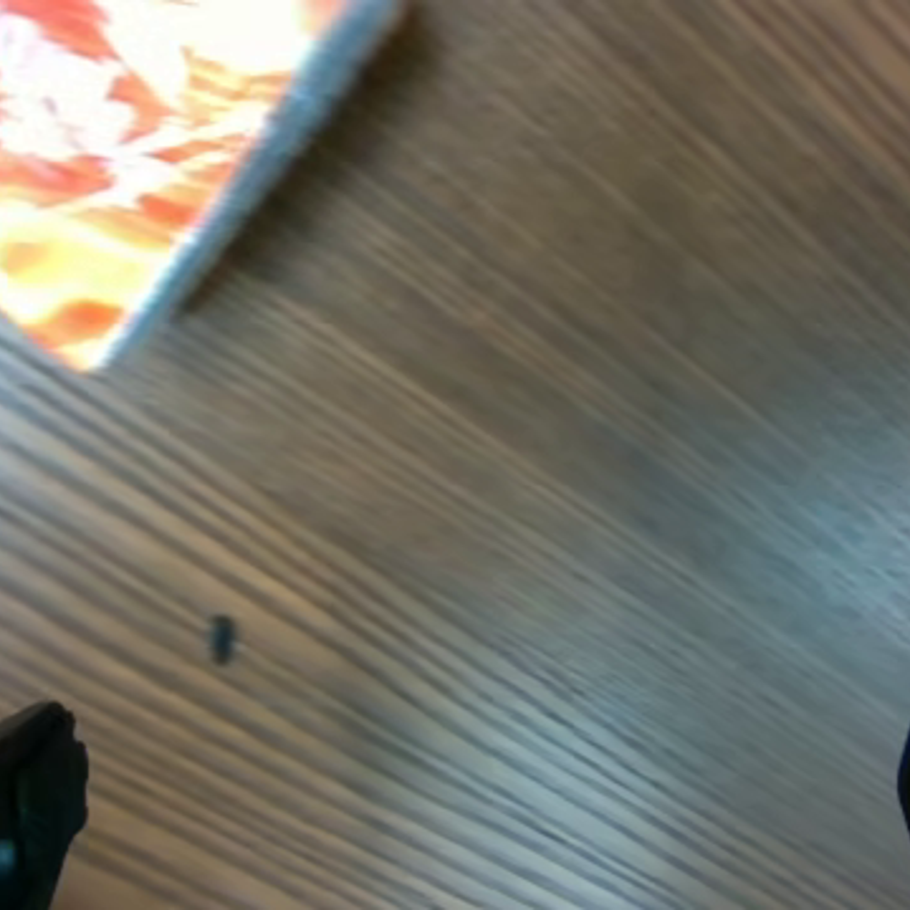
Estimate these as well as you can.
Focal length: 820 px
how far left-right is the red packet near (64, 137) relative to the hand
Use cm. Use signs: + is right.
-5.7
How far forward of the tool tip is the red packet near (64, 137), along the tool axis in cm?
4.6
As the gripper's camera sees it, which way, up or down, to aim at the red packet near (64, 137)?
up
